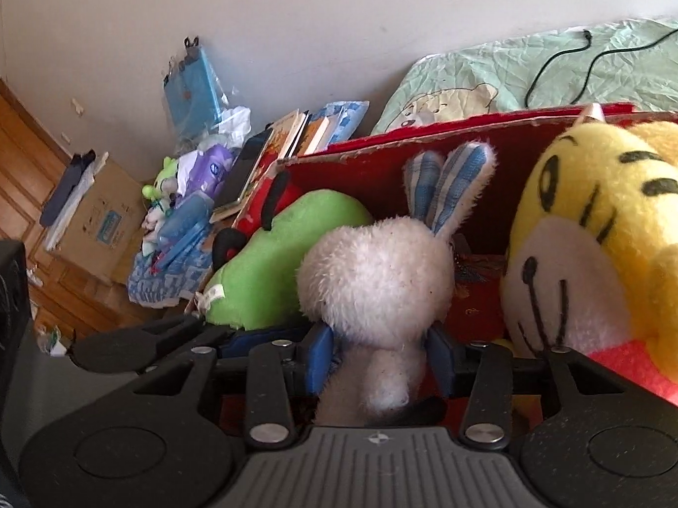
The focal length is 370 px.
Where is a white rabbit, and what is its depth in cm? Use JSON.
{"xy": [378, 283], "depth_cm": 12.9}
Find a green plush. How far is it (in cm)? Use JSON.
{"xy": [257, 281], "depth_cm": 19.8}
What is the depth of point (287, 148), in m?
0.569
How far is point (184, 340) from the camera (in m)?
0.161
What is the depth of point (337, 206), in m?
0.232
